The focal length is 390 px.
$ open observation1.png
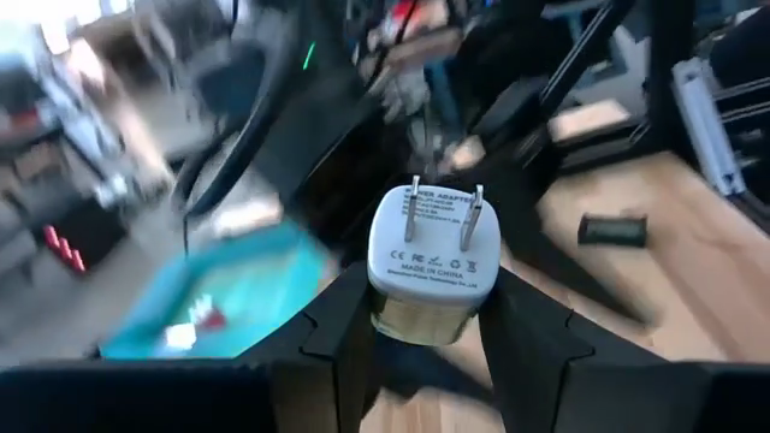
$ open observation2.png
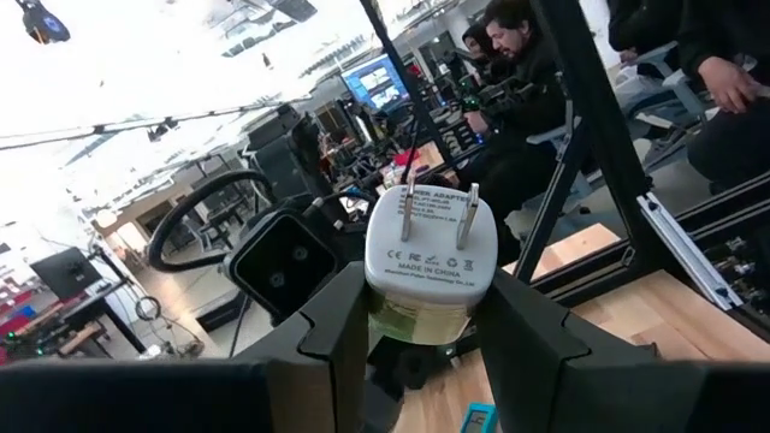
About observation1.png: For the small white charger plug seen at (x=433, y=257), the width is 1.1 inches.
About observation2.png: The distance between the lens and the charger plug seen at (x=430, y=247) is 3.5 inches.
